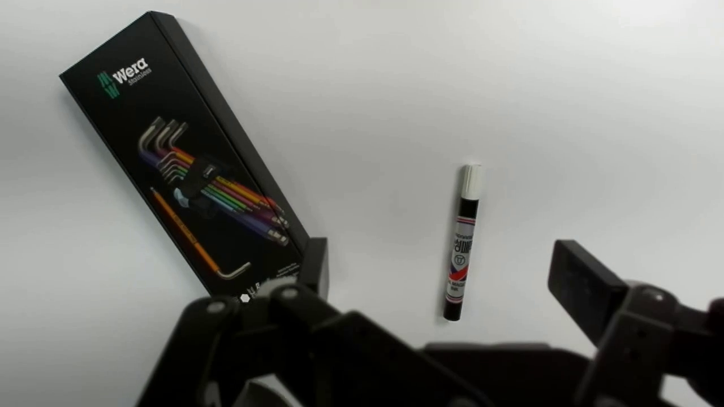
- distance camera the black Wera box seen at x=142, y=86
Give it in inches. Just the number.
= 12.6
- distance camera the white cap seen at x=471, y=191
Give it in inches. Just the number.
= 13.5
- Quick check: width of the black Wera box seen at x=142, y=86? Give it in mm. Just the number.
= 100
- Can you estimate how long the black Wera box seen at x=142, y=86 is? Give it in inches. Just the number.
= 8.8
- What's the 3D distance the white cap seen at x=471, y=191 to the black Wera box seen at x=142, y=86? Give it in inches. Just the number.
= 10.7
